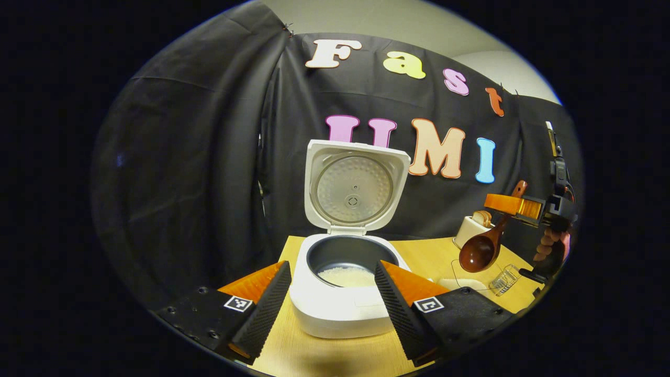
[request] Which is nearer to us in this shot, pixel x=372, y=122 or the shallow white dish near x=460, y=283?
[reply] the shallow white dish near x=460, y=283
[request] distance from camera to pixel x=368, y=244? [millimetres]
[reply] 384 mm
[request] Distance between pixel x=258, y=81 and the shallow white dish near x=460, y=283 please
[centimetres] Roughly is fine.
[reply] 114 cm
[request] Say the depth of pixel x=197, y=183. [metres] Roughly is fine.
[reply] 0.38 m
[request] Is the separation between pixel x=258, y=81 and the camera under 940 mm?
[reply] yep
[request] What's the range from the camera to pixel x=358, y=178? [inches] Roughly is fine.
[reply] 14 in
